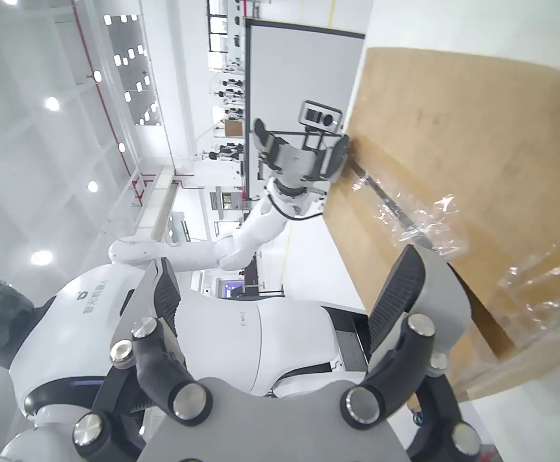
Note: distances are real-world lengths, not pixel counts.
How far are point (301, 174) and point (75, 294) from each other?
45.2cm

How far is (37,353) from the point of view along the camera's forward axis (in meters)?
0.342

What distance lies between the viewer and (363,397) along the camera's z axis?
5.6cm

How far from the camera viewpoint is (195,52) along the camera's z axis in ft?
14.799

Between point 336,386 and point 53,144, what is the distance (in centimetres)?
516.8

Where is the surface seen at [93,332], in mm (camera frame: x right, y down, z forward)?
(-299, 164, 357)

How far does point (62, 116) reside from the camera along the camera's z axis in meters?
3.593

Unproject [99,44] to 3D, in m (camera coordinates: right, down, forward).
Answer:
(-3.401, -3.507, 4.022)

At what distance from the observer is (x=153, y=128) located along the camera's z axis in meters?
5.531

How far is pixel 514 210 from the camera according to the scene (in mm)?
121

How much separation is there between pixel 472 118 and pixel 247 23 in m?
0.884

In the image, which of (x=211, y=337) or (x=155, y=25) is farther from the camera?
(x=155, y=25)

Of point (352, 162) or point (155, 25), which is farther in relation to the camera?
point (155, 25)

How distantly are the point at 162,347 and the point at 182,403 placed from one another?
0.070ft

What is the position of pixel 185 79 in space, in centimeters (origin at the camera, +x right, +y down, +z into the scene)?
(-202.1, -320.9, 482.8)

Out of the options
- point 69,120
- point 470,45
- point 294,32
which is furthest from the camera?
point 69,120

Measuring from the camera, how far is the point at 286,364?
0.450 meters

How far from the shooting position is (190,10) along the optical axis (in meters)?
4.042

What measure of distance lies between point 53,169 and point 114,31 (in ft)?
9.790

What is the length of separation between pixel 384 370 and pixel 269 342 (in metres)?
0.453

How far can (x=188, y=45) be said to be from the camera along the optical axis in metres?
4.427

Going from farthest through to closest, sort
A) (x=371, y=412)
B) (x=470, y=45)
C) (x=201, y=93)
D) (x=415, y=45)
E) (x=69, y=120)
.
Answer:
(x=201, y=93) > (x=69, y=120) > (x=415, y=45) > (x=470, y=45) > (x=371, y=412)

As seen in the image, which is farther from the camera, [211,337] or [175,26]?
[175,26]
